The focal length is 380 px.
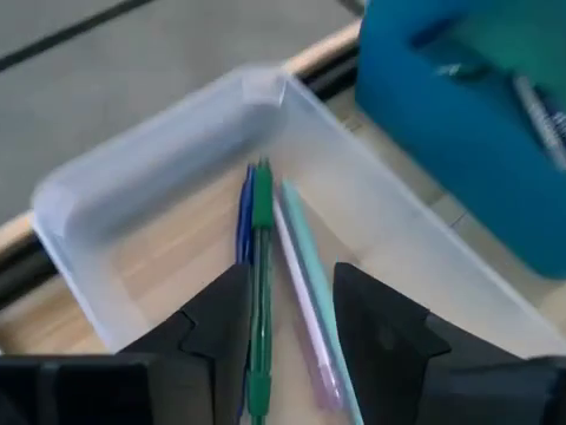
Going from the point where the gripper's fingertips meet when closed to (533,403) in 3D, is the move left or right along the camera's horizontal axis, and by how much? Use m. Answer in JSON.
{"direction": "right", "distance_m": 0.022}

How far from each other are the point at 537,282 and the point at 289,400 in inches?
5.81

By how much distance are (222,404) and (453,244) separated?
0.19 meters

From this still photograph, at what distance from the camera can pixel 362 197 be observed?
0.738 feet

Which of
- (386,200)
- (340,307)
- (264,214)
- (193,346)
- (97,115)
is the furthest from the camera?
(97,115)

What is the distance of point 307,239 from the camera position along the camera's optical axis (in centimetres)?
20.4

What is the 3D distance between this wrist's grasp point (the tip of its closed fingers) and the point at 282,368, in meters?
0.09

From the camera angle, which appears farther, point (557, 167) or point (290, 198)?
point (290, 198)

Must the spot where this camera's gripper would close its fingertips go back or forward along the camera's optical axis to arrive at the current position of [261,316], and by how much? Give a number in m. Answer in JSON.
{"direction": "forward", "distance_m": 0.072}

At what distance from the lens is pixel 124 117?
1307 millimetres

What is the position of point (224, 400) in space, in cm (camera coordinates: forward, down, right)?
(6.8, 3.4, -1.1)

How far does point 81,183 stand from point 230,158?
0.09 metres

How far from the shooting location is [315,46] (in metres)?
0.27

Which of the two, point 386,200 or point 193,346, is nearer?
point 193,346

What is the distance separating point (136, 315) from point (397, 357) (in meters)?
0.15

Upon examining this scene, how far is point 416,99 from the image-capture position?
0.21 meters

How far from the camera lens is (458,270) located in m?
0.21

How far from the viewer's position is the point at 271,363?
180 mm

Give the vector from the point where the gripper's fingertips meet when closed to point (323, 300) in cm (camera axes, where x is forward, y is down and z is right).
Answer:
(8.1, 2.4, 1.6)

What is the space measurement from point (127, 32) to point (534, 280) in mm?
1657

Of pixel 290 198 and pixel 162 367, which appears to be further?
pixel 290 198

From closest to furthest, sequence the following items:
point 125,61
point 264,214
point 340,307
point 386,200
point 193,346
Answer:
1. point 193,346
2. point 340,307
3. point 264,214
4. point 386,200
5. point 125,61

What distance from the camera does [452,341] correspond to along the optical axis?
64 mm

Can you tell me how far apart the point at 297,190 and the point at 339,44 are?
11.2 centimetres

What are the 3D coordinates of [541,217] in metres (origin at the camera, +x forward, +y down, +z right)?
(0.186, 0.003, 0.122)

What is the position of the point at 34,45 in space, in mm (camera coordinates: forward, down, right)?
(1428, -649, -966)

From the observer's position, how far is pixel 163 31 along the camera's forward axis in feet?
4.92
